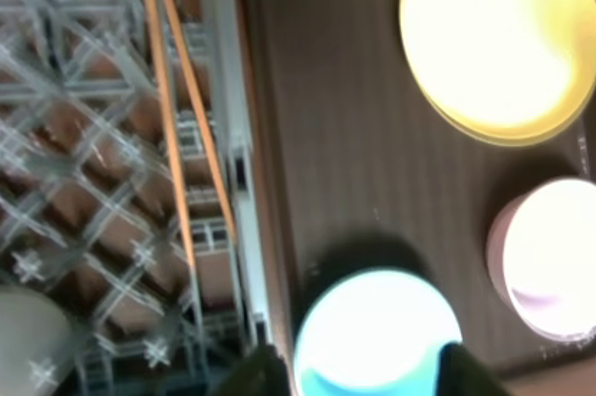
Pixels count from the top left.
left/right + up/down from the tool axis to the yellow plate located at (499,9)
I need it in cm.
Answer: right 12.0 centimeters, up 4.7 centimeters
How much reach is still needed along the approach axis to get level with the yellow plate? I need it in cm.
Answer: 34.8 centimeters
